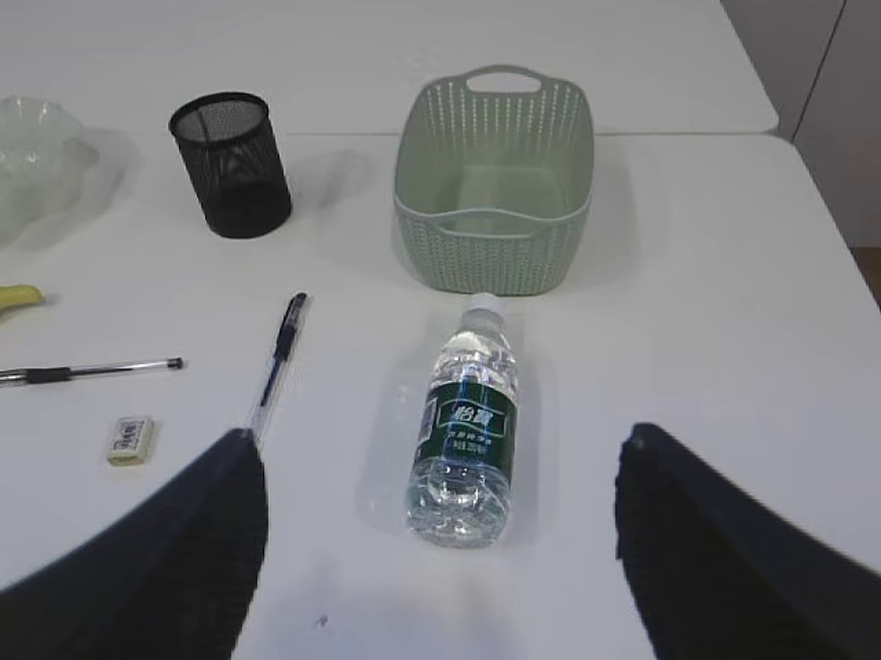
To swap the places of the small white barcoded block at column 132, row 432 and the bottle at column 460, row 477, which way in the image must the bottle at column 460, row 477 move, right or left?
Answer: left
If the small white barcoded block at column 132, row 432 is dragged toward the bottle at column 460, row 477, which side of the small white barcoded block at column 132, row 432 trails, left or right?
Answer: left
